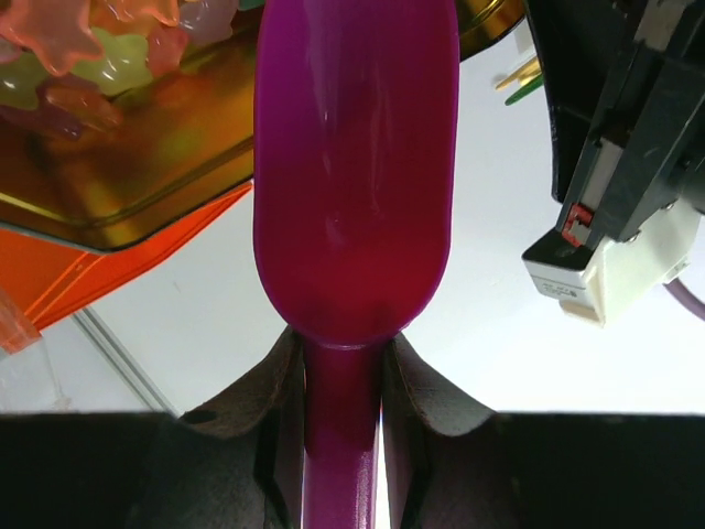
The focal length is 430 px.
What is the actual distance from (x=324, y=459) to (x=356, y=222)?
0.214ft

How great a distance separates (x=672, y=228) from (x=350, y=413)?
15.9cm

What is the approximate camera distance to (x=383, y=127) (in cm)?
10.0

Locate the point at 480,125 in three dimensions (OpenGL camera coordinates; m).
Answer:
(0.167, 0.180, -0.550)

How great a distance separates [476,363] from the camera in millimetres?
684

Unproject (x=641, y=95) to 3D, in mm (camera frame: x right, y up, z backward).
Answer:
(76, 45, -111)

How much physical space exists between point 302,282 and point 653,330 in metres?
0.661

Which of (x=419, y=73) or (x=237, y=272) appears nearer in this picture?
(x=419, y=73)

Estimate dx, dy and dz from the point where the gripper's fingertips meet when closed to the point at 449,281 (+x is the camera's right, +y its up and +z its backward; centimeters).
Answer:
(15.0, -0.3, -49.2)

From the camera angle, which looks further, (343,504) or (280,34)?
(343,504)

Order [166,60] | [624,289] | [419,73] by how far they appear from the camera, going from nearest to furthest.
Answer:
[419,73] < [166,60] < [624,289]

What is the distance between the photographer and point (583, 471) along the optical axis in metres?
0.031

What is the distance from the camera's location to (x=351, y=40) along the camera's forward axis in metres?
0.096

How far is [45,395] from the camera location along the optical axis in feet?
0.525

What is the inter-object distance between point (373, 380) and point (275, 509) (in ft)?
0.161

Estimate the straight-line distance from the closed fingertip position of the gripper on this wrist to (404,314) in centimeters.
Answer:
4.3

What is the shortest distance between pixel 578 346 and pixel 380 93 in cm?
64.8

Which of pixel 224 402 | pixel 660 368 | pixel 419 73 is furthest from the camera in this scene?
pixel 660 368

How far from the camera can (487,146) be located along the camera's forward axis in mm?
558

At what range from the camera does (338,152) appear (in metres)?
0.100

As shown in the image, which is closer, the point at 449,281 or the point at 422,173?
the point at 422,173

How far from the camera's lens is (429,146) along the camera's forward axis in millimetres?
102

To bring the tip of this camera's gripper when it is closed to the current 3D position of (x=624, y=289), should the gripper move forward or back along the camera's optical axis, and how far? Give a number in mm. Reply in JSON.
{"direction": "forward", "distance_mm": 25}

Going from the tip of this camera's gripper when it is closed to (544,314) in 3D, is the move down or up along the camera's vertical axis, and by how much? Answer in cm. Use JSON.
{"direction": "down", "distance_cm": 5.1}

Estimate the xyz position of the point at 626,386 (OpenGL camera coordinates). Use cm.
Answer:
(41.2, -18.1, -63.8)

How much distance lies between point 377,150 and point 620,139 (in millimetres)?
72

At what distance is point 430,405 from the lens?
2.96 inches
